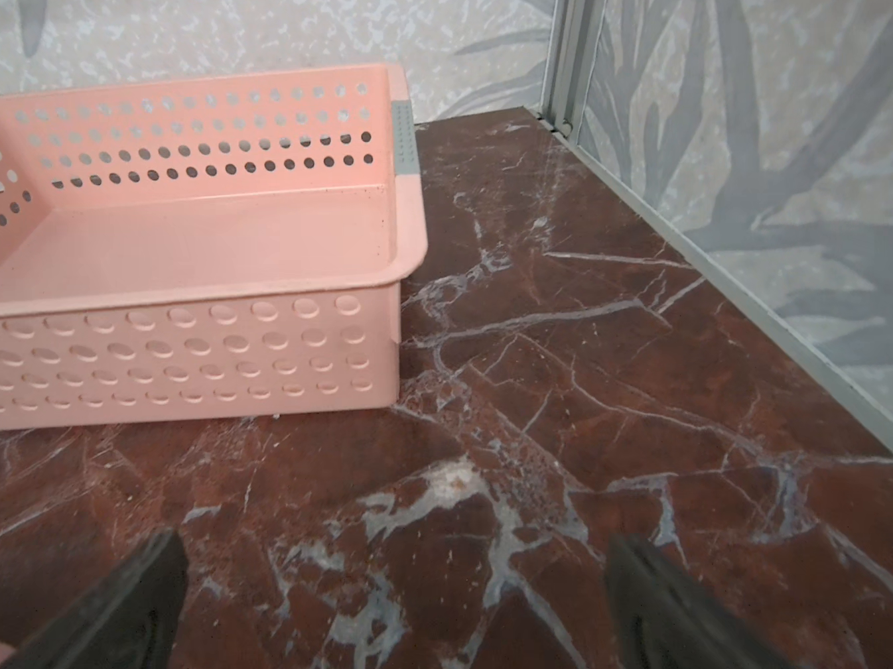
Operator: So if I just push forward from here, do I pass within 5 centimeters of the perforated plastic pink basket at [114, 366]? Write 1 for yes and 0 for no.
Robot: 0
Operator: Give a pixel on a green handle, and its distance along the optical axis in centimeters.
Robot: There isn't a green handle in this view.
